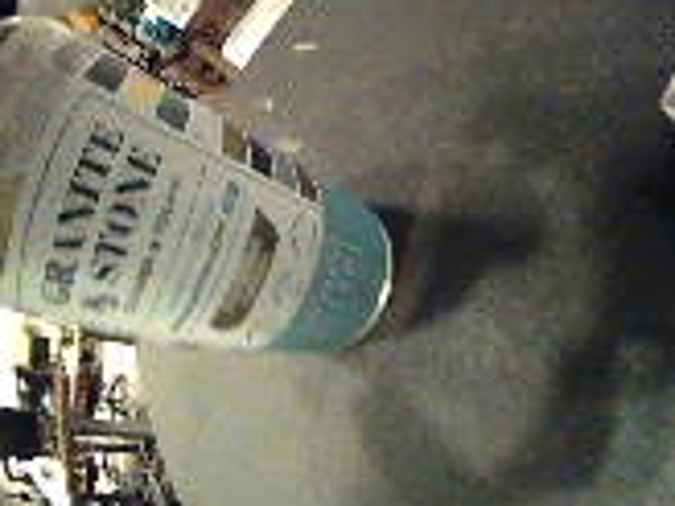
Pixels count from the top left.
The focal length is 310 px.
The grey tabletop located at <528, 84> closer than 5 cm to the lens? Yes or no? No
Between the grey tabletop located at <528, 84> and the spot located at <146, 207>, how far is it? Use centimeters. 14.1 cm
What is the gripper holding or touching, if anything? No gripper fingers are visible, so it isn't clear whether it is touching anything.
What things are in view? A can or bottle labelled Granite & Stone, a grey surface with shadows on it, and some blurry clutter at the edges.
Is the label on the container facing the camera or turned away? Facing the camera
